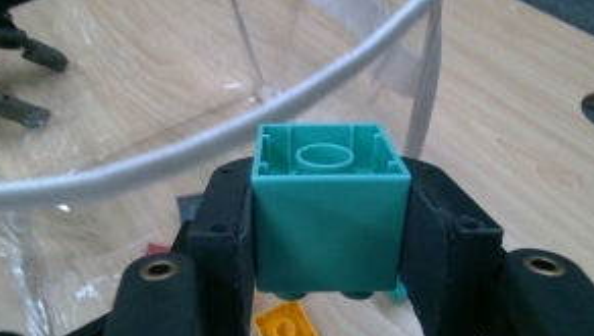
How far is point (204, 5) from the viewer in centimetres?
50.8

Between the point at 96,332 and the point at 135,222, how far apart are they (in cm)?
29.7

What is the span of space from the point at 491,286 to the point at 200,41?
1.470 feet

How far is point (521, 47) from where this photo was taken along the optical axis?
0.445 meters

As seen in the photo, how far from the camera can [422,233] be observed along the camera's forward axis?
0.274 feet

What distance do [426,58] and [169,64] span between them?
12.89 inches

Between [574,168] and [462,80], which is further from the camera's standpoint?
[462,80]

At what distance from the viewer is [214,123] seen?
0.403 metres

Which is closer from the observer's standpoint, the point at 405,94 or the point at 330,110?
the point at 405,94

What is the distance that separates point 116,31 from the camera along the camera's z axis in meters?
0.486

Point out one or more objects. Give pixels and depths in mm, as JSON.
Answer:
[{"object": "teal brick", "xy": [334, 208], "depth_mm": 90}]

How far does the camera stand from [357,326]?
0.970 feet

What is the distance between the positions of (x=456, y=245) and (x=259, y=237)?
39mm

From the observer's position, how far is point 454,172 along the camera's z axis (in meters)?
0.363

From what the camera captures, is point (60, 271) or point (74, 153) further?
point (74, 153)

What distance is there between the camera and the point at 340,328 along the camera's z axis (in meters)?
0.295

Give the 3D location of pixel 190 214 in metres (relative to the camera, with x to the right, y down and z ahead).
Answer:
(-0.080, 0.035, 0.330)

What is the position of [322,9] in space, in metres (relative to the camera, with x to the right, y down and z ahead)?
(0.015, -0.095, 0.263)
